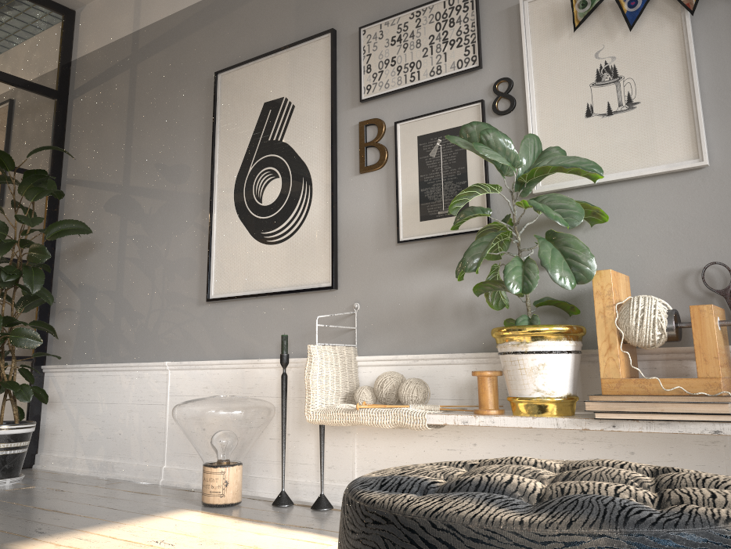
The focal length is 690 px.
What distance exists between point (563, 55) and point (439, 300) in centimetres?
104

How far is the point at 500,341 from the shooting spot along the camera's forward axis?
226 centimetres

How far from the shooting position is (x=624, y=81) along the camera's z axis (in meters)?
2.39

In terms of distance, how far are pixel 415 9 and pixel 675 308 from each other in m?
1.63

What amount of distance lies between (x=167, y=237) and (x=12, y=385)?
108 centimetres

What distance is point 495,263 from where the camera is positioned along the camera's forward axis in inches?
103

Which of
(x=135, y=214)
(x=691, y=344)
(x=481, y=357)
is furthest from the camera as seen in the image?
(x=135, y=214)

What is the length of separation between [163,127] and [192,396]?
1.54m

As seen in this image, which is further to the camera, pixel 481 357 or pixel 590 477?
pixel 481 357

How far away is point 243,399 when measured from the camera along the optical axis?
115 inches

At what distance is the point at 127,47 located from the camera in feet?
13.8

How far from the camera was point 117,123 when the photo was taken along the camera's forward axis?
4176 millimetres

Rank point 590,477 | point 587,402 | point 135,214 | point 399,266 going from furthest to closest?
point 135,214, point 399,266, point 587,402, point 590,477

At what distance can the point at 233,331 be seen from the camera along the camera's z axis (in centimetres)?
338

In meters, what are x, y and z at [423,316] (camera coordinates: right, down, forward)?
(0.23, 0.17, 2.78)

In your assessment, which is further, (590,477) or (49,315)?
(49,315)

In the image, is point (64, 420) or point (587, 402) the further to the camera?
point (64, 420)

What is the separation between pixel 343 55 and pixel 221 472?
191 centimetres

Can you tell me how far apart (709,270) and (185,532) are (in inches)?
76.2

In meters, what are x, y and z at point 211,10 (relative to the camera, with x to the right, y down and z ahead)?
(-0.86, -1.48, 3.78)

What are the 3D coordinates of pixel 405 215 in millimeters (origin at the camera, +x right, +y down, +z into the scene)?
(166, -243, 2852)

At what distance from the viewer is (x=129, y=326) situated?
12.7 feet

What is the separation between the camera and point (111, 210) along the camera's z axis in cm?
409
